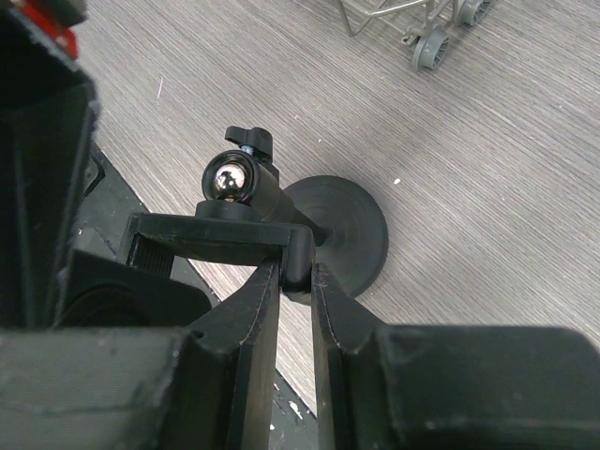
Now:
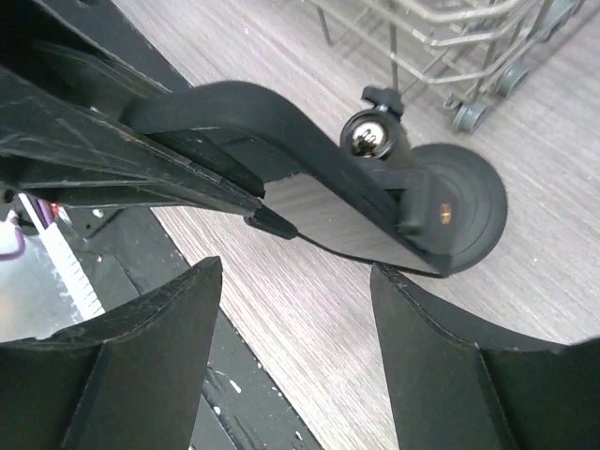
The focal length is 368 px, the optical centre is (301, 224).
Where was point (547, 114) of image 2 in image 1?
[517, 41]
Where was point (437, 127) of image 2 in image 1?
[399, 67]
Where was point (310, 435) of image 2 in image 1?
[286, 385]
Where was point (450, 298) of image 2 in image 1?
[417, 244]
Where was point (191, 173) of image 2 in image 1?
moved
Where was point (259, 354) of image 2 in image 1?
hidden
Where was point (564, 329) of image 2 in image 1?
[533, 267]
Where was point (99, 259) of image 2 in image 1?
[80, 232]
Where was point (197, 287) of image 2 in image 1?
on the gripper
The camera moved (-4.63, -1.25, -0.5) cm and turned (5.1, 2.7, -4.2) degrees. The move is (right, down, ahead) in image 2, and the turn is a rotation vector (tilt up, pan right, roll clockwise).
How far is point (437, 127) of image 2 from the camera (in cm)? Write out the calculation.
In image 1: (399, 67)
Lens distortion: small
Without the rotation = (399, 67) rotated by (-5.1, -2.7, 4.2) degrees = (387, 112)
Shift in x = 387 − 437 = -50 px
Pixels from centre = 387 − 301 = 86 px
Depth = (focal length × move right − pixels from centre × move ahead) / shift = (368 × (-4.63) − 86 × (-0.5)) / (-50) = (-1703.84 − (-43)) / (-50) = -1660.84 / (-50) = 33.2 cm
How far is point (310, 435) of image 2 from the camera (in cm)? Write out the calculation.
In image 1: (286, 385)
Lens distortion: small
Without the rotation = (286, 385) rotated by (-5.1, -2.7, 4.2) degrees = (254, 424)
Shift in x = 254 − 310 = -56 px
Pixels from centre = 254 − 301 = -47 px
Depth = (focal length × move right − pixels from centre × move ahead) / shift = (368 × (-4.63) − (-47) × (-0.5)) / (-56) = (-1703.84 − 23.5) / (-56) = -1727.34 / (-56) = 30.8 cm
